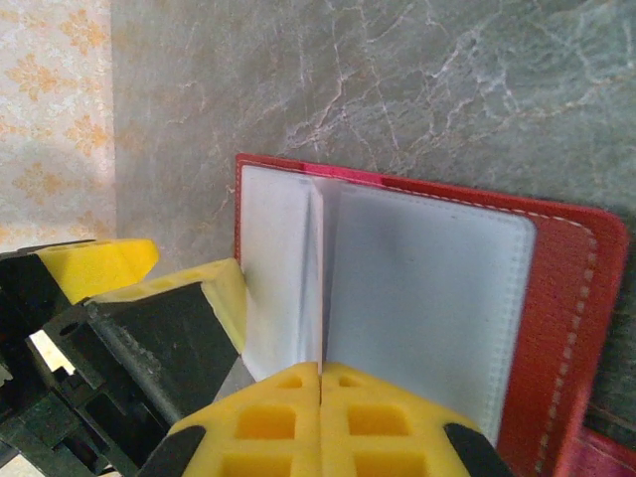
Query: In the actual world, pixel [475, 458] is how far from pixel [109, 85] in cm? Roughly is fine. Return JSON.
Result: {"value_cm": 68}
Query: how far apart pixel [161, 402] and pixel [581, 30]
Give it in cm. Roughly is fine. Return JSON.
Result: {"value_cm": 15}
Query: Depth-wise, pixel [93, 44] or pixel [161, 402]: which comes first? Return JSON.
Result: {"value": "pixel [161, 402]"}
